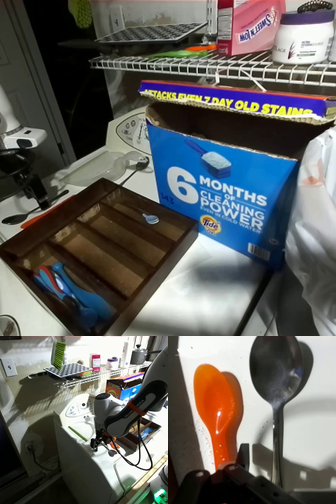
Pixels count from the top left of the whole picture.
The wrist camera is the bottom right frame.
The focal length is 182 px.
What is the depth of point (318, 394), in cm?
14.9
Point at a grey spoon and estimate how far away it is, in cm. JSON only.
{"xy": [276, 368], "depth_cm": 14.0}
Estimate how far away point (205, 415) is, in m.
0.15
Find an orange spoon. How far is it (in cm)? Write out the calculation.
Pixel: (211, 398)
Edge pixels: (201, 419), (236, 408)
Size in the image = √((236 - 201)² + (419 - 408)²) = 37 px
Actual size ≈ 3.2 cm
Distance = focal length · actual size / size in the image = 182 · 3.2 / 37 = 15.7 cm
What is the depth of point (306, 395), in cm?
15.1
